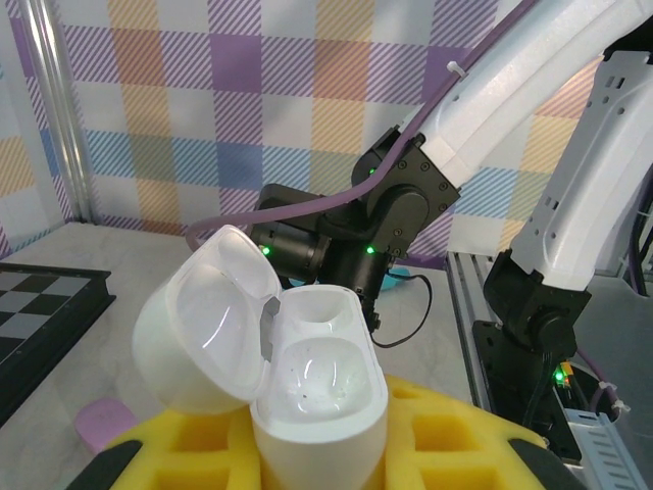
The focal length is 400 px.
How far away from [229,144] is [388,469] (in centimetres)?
73.0

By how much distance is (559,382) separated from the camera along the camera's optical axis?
1.515ft

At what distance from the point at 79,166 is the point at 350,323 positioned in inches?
34.06

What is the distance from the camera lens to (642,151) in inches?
12.30

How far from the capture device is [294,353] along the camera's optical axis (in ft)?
0.226

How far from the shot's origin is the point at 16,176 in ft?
2.242

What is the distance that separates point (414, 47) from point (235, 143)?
343 mm

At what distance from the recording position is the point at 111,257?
65.7cm

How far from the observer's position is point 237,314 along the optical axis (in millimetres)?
69

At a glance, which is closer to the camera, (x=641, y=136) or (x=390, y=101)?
(x=641, y=136)

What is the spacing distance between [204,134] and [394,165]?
53.5 cm

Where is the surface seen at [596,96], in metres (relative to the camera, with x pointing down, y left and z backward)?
(-0.125, -0.230, -0.331)

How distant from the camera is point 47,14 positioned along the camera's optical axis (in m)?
0.663

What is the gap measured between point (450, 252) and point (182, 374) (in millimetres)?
730

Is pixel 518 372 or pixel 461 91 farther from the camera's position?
pixel 518 372

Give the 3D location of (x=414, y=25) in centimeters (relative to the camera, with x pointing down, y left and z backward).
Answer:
(-33.1, -14.1, -59.6)

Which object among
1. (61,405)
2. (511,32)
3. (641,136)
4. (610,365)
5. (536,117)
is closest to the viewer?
(511,32)

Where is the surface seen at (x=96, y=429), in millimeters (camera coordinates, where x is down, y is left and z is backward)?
(159, 195, -344)

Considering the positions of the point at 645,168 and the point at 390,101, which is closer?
the point at 645,168

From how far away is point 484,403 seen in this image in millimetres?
423

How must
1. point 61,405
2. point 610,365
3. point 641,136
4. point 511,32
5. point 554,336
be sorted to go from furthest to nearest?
point 610,365 → point 61,405 → point 554,336 → point 641,136 → point 511,32

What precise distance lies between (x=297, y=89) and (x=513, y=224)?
1.443 ft

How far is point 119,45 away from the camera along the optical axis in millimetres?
684
